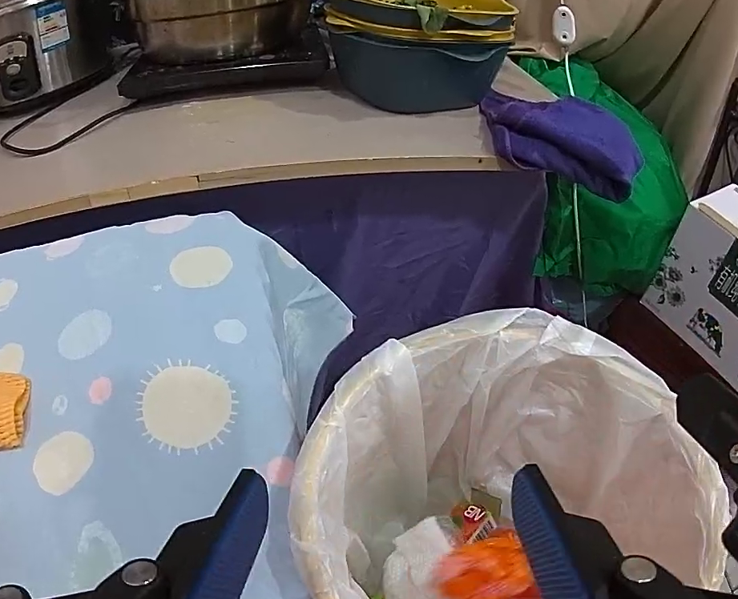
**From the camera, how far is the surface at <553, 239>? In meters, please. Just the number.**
0.698

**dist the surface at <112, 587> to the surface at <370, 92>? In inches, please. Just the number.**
22.0

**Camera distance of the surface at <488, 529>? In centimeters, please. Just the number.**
37.9

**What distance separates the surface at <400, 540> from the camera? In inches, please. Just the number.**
14.4

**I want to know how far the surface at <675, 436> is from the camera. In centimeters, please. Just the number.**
25.9

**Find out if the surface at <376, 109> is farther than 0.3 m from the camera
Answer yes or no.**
yes

